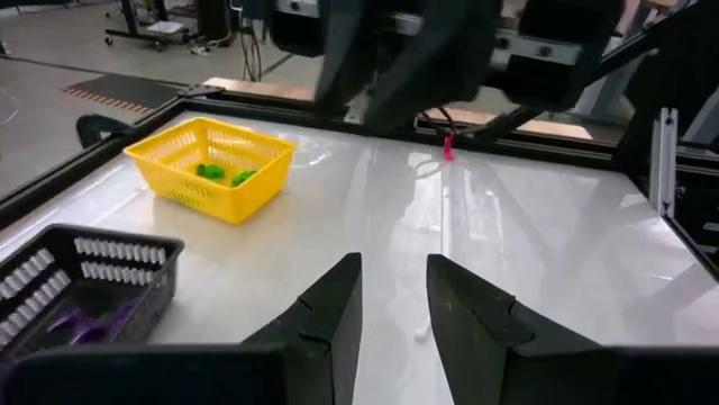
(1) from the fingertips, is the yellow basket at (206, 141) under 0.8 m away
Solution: yes
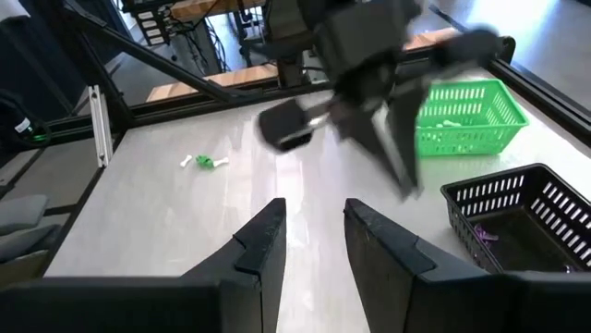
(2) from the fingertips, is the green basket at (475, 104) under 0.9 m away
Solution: yes
